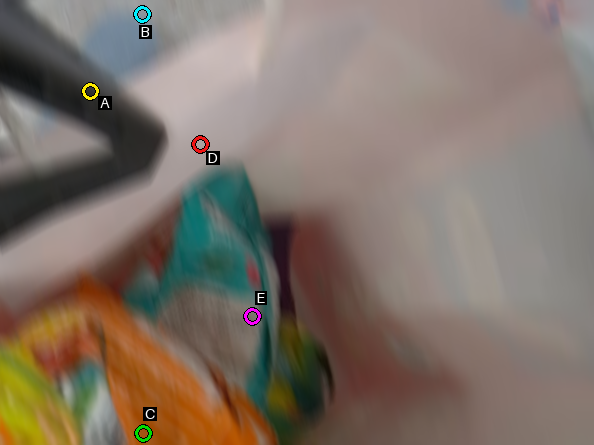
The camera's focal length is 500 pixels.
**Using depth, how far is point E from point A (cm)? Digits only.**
12.8

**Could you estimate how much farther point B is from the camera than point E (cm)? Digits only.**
25.1

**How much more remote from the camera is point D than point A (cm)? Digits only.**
5.0

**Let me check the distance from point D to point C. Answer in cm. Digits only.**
8.3

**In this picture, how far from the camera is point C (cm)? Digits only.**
12.1

